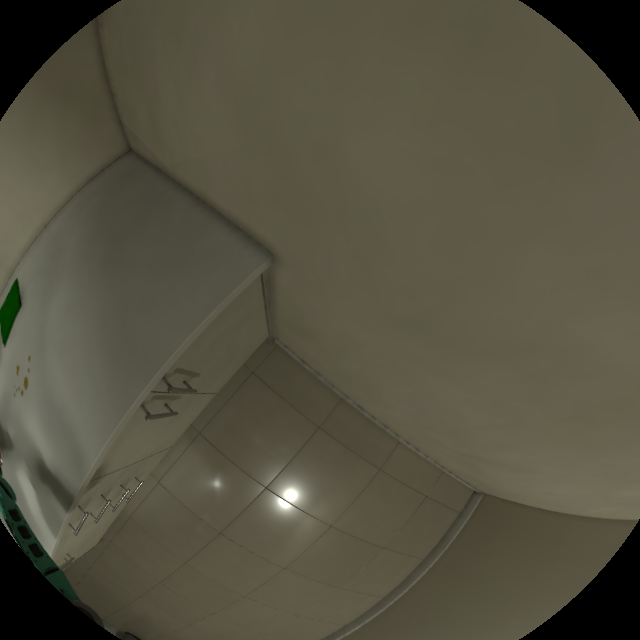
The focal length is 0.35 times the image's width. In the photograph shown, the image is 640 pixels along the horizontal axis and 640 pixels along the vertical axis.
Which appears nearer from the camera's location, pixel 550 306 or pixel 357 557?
pixel 550 306

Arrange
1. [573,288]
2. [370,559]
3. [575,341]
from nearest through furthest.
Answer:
[573,288], [575,341], [370,559]

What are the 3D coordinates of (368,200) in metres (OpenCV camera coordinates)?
(0.052, -0.127, 0.215)

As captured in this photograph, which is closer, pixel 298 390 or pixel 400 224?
pixel 400 224

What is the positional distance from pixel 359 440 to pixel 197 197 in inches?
50.64

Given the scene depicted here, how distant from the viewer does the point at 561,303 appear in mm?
127

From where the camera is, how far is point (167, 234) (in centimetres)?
42.9

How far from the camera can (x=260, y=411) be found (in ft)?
3.526

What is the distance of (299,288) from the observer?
19.82 inches

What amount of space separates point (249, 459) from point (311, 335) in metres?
0.799

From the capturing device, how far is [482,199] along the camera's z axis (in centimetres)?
13.3

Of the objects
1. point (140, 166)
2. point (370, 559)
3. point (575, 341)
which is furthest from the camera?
point (370, 559)

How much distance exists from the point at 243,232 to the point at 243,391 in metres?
0.874

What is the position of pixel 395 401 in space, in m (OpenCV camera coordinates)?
(0.241, 0.260, 0.666)

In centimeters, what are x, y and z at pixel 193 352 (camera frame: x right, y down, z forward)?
(-30.5, 7.8, 48.6)

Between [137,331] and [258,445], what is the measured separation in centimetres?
90.9

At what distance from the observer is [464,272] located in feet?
0.654

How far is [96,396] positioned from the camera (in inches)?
11.42

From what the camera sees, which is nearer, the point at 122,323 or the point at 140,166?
the point at 122,323

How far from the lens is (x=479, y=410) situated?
0.361 m

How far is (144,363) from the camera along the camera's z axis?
340mm

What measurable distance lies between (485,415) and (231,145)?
2.232 ft

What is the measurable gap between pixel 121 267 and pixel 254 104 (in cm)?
46.2
